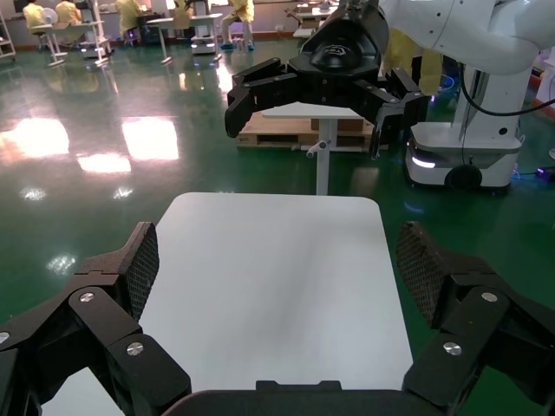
- deeper object, the point at (316, 360) vs the point at (348, 220): the point at (348, 220)
- the point at (348, 220) → the point at (525, 366) length: 80.7 cm
- the point at (258, 362) to the point at (397, 341) dist: 23.3 cm
- sensor-to-point at (525, 366) distance: 10.3 cm
- the point at (397, 341) z distance from camera: 63.3 cm
- Distance (the point at (3, 369), the point at (316, 360)): 56.3 cm
- farther object (the point at (3, 369) | the point at (476, 251)): the point at (476, 251)
